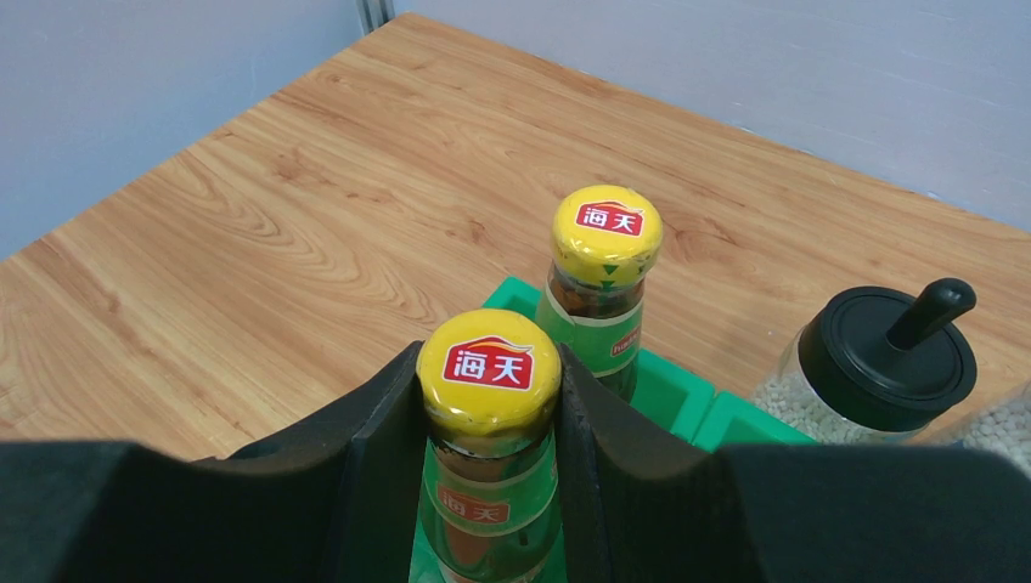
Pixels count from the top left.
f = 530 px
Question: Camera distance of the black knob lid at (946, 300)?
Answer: 19.2 cm

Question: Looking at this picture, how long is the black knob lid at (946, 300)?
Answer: 3.6 cm

